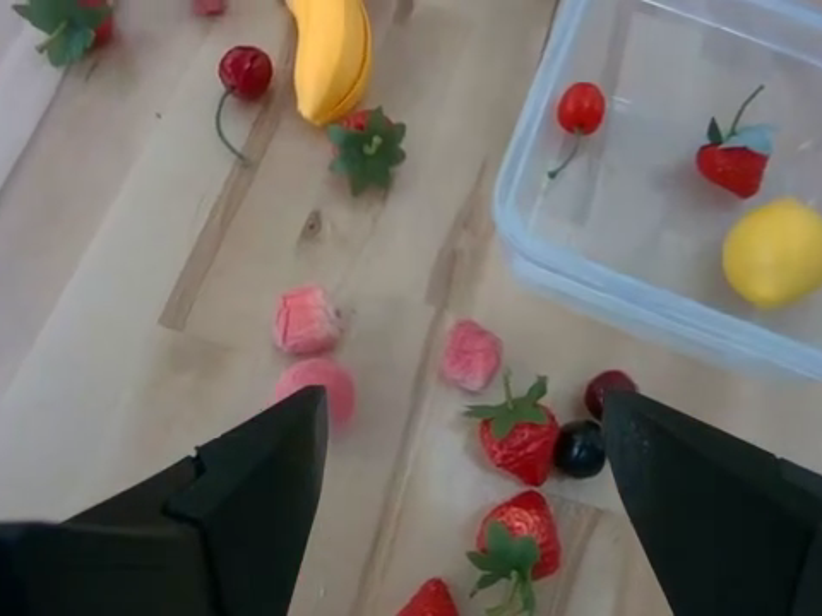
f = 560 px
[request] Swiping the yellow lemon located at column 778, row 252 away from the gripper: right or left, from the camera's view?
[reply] right
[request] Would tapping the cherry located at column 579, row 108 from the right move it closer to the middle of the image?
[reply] yes
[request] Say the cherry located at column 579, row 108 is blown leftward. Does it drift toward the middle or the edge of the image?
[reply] the middle
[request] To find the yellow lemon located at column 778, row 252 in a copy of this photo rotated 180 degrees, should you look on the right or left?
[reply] left
